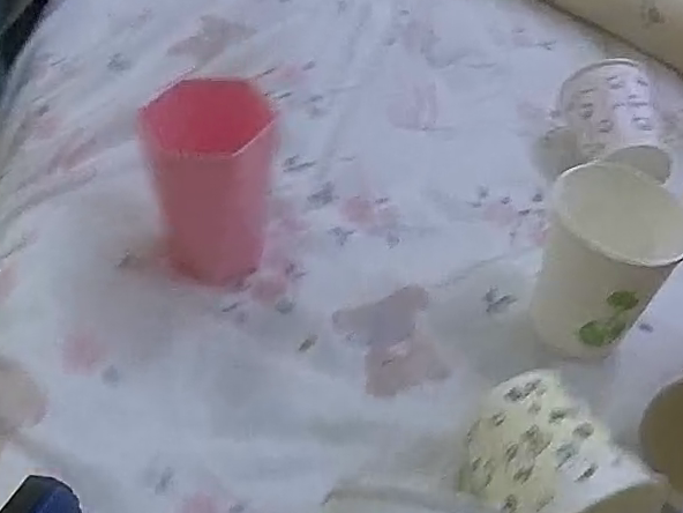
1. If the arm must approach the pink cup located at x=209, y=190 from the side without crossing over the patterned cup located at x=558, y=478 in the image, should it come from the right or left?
left
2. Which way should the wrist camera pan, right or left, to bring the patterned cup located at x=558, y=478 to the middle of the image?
right
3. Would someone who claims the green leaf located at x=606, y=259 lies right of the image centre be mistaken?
no
